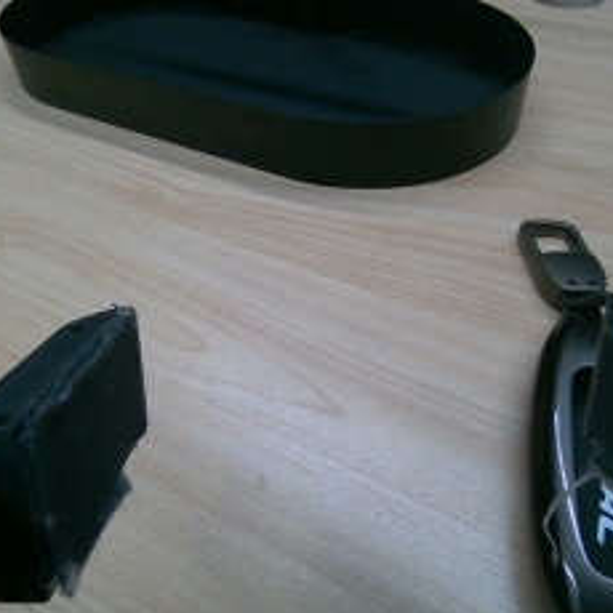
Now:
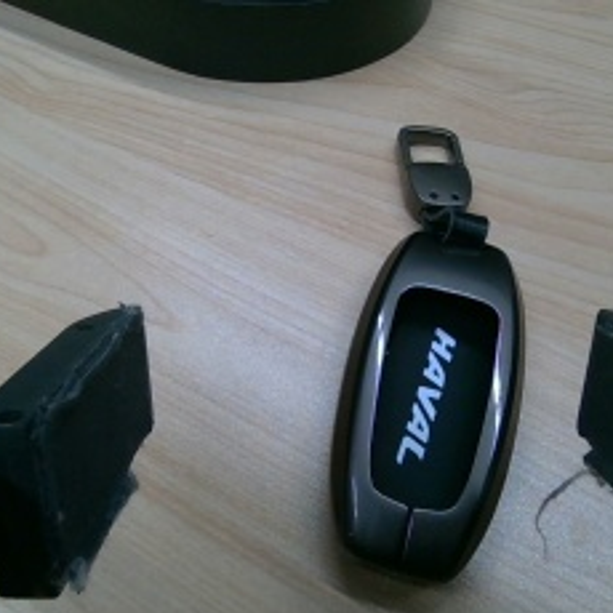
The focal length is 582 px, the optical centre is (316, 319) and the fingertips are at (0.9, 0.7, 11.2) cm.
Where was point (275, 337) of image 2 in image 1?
[440, 423]
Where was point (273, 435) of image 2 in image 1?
[455, 518]
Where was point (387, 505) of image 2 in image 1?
[612, 587]
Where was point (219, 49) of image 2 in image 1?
[342, 160]
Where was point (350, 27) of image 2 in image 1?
[460, 136]
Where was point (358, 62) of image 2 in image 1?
[464, 167]
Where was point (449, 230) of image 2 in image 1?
[604, 312]
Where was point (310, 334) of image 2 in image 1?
[475, 418]
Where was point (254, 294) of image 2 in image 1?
[411, 381]
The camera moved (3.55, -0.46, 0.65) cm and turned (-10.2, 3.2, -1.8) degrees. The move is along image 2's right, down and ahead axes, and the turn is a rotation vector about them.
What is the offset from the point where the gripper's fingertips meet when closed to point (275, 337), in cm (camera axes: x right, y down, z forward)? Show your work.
In image 1: (440, 423)
Lens distortion: small
Corrected for the turn = (440, 423) rotated by (10.2, -3.2, 1.8) degrees = (403, 321)
Shift in x = 403 − 275 = 128 px
Pixels from centre = 403 − 316 = 87 px
Depth = (focal length × move right − pixels from centre × move ahead) / shift = (582 × 3.55 − 87 × 0.65) / 128 = (2066.1 − 56.55) / 128 = 2009.55 / 128 = 15.7 cm
Right of the camera = (x − centre x) × depth / focal length = (275 − 316) × 15.7 / 582 = -1.1 cm
Down from the camera = (y − centre y) × depth / focal length = (337 − 319) × 15.7 / 582 = 0.5 cm
Offset = (right, down, depth) − fingertips = (-1.1, 0.5, 15.7) − (0.9, 0.7, 11.2) = (-2.0, -0.2, 4.5) cm
Is that point where the fingertips would close? no
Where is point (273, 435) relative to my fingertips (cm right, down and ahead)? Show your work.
In image 1: (455, 518)
Lens distortion: small
Corrected for the turn = (455, 518) rotated by (10.2, -3.2, 1.8) degrees = (411, 410)
Shift in x = 411 − 273 = 138 px
Pixels from centre = 411 − 316 = 95 px
Depth = (focal length × move right − pixels from centre × move ahead) / shift = (582 × 3.55 − 95 × 0.65) / 138 = (2066.1 − 61.75) / 138 = 2004.35 / 138 = 14.5 cm
Right of the camera = (x − centre x) × depth / focal length = (273 − 316) × 14.5 / 582 = -1.1 cm
Down from the camera = (y − centre y) × depth / focal length = (435 − 319) × 14.5 / 582 = 2.9 cm
Offset = (right, down, depth) − fingertips = (-1.1, 2.9, 14.5) − (0.9, 0.7, 11.2) = (-2.0, 2.2, 3.3) cm
Is that point where the fingertips would close? no
